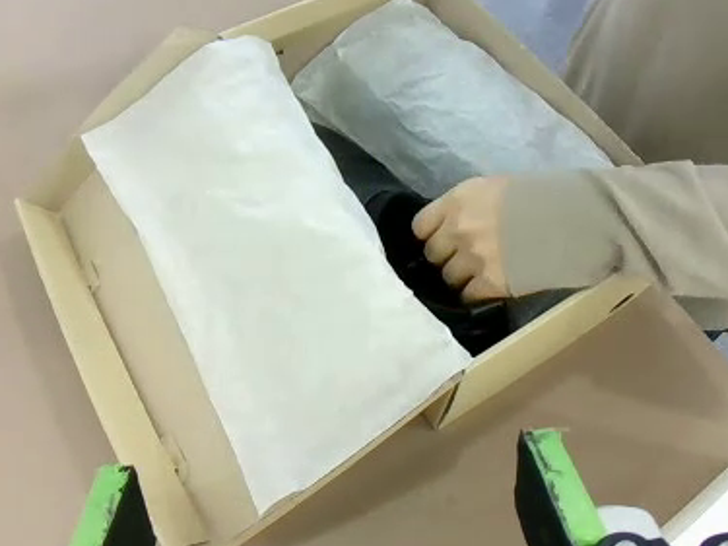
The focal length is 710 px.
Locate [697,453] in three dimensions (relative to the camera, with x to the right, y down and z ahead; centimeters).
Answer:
(23.6, 12.8, 45.2)

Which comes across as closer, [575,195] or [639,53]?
[575,195]

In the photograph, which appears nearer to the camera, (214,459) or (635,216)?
(635,216)

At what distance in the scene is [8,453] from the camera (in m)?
0.501

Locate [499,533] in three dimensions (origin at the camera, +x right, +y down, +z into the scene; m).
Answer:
(0.091, 0.172, 0.444)

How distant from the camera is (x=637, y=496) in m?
0.448

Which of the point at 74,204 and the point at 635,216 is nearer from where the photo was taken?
the point at 635,216

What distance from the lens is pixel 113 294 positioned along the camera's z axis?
0.558 metres

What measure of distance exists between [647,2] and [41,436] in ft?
1.873

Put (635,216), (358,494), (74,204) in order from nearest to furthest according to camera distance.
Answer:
(635,216), (358,494), (74,204)

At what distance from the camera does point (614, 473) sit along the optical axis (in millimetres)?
454

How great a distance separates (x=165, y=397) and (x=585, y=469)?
0.308 m

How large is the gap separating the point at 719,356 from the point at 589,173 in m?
0.210

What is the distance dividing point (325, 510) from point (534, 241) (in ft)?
0.747

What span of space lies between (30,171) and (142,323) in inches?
8.94

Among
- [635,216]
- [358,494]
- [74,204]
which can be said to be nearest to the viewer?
[635,216]

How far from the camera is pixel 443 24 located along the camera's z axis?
526 millimetres

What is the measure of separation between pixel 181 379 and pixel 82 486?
0.112 metres

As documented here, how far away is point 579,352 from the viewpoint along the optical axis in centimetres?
50.4

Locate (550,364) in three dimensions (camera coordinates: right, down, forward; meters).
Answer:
(0.136, 0.067, 0.503)

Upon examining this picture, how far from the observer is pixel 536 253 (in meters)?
0.397

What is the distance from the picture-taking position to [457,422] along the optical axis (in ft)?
1.594

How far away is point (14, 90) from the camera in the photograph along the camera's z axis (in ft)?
2.295
